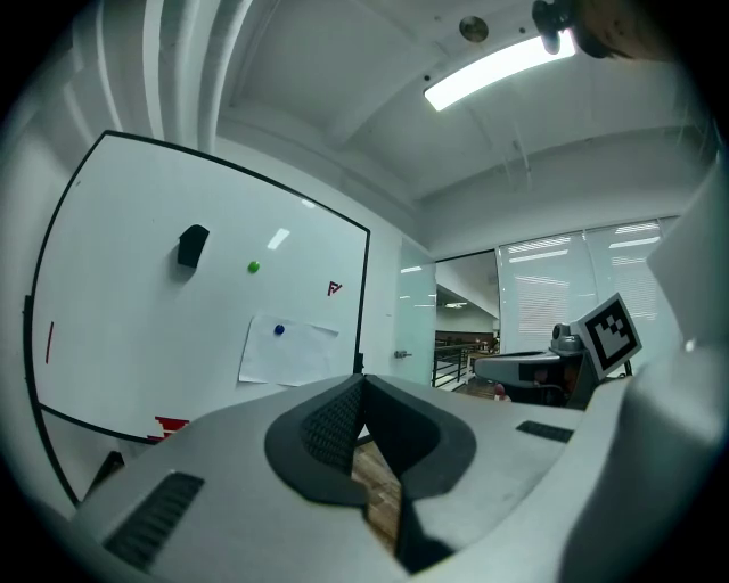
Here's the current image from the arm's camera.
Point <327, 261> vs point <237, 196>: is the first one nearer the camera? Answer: No.
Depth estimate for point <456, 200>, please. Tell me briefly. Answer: About 93.4 inches from the camera.
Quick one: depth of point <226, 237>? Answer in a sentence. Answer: The depth is 16.3 inches.
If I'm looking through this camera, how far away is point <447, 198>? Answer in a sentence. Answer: The depth is 98.2 inches.
